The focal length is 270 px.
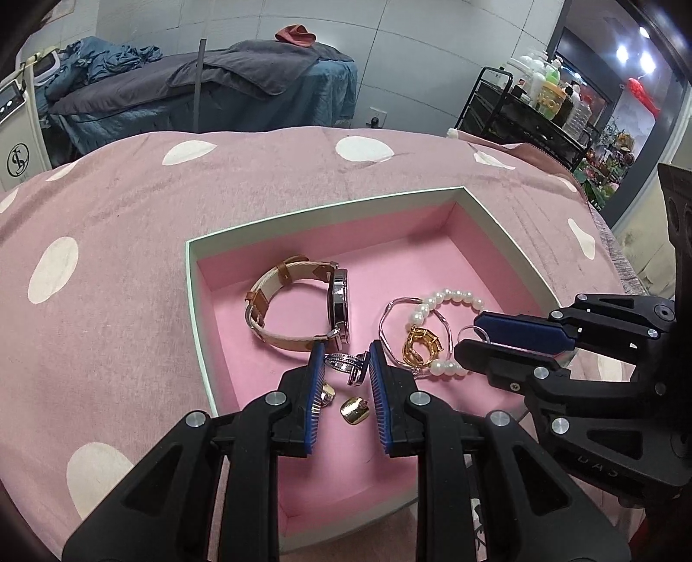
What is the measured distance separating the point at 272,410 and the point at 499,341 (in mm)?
122

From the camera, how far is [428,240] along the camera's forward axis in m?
0.212

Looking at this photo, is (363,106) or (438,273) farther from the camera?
(363,106)

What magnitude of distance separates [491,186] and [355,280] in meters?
0.229

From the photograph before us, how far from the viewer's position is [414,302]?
175 mm

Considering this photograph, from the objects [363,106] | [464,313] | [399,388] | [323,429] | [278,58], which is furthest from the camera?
[363,106]

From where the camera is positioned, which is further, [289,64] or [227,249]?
[289,64]

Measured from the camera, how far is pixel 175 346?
0.412ft

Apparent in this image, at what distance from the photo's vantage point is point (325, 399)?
0.132 metres

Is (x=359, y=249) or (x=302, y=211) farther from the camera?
(x=359, y=249)

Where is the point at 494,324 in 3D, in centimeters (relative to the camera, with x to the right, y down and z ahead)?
(8.1, 2.5, 12.7)

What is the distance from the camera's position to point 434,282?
0.189 m

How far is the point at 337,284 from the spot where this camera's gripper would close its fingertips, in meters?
0.033

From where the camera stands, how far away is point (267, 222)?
0.448 feet

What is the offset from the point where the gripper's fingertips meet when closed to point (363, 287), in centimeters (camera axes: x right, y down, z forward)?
(1.3, -2.9, 4.7)

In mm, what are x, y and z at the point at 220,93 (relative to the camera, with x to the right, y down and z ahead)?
(-318, -474, 498)

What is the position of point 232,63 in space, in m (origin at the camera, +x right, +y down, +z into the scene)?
(-0.280, -0.535, 0.452)

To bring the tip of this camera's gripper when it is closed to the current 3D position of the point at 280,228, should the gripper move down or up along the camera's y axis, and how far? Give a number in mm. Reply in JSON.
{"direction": "up", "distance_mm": 63}

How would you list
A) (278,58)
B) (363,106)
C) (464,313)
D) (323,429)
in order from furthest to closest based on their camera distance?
(363,106) → (278,58) → (464,313) → (323,429)

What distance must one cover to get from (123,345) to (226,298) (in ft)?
0.252

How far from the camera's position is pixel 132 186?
187 millimetres

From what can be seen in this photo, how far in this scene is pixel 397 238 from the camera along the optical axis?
20.4cm

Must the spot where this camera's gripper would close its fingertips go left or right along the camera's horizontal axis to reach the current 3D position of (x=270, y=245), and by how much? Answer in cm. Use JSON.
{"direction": "left", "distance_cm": 4.3}

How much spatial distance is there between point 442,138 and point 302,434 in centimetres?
42.6

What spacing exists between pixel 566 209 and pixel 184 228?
481 mm

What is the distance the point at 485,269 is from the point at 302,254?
13.9 centimetres

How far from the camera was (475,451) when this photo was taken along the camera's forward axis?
0.062 m
